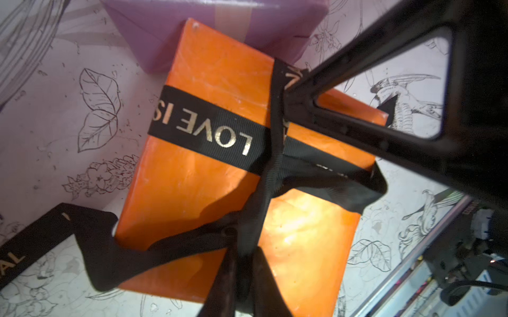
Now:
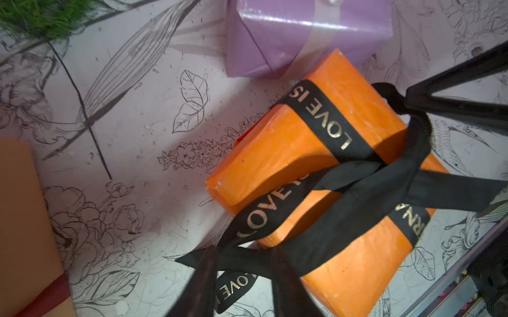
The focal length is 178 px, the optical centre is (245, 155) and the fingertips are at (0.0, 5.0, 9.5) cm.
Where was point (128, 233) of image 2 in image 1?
[37, 279]
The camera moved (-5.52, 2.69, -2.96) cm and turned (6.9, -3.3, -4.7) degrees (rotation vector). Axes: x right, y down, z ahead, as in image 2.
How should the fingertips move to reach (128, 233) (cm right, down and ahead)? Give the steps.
Same point in image 1: (37, 279)
Lens distortion: small
Without the rotation = (37, 279) rotated by (-6.9, 3.3, 4.7) degrees = (33, 286)
Shift in x = 33 − 128 = -95 px
Pixels from centre = 33 − 245 = -212 px
Depth = (focal length × move right − pixels from centre × move ahead) ÷ shift = (178 × (-5.52) − (-212) × (-2.96)) ÷ (-95) = (-982.56 − 627.52) ÷ (-95) = -1610.08 ÷ (-95) = 16.9 cm
Right of the camera ≈ -11.1 cm
Down from the camera ≈ 7.0 cm
Offset = (right, down, depth) − fingertips = (-11.1, 7.0, 16.9) − (0.0, 5.0, 9.5) = (-11.1, 2.0, 7.4) cm
If I closed now, would that point be between the fingertips? no
